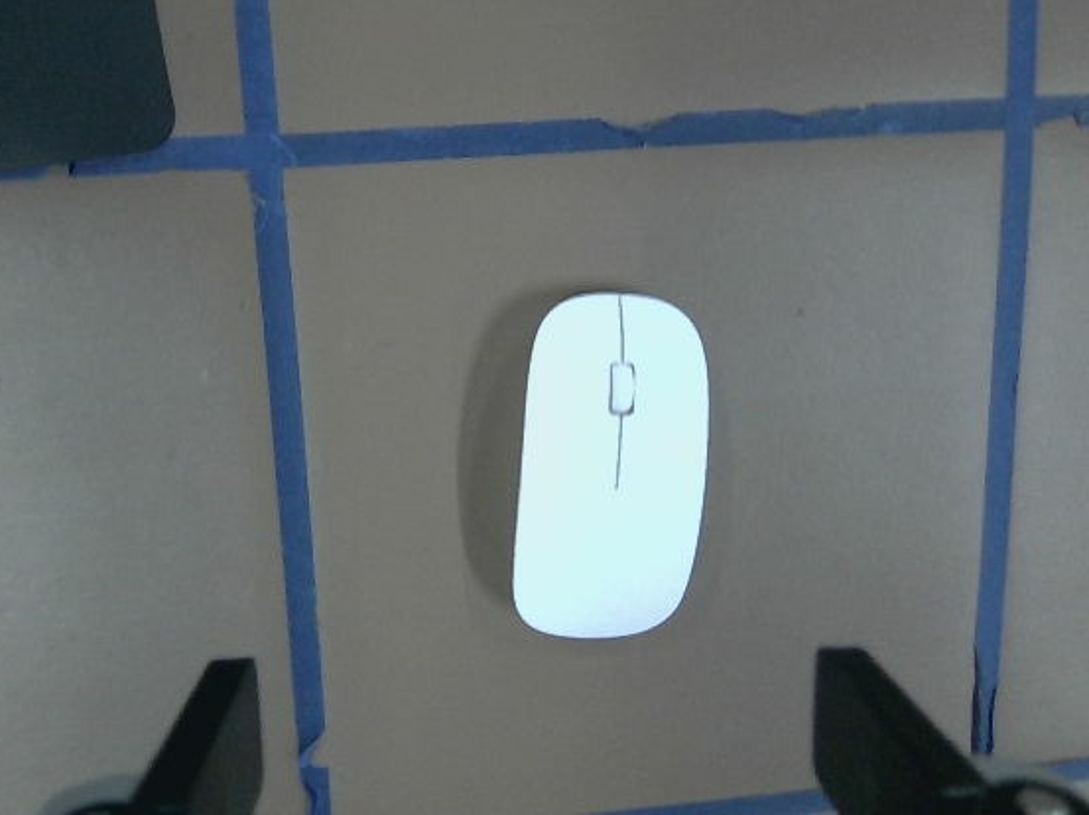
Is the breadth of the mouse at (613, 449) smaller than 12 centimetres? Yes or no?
Yes

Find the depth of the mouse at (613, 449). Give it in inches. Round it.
11 inches or so.

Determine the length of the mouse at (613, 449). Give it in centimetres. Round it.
Maybe 11 centimetres.

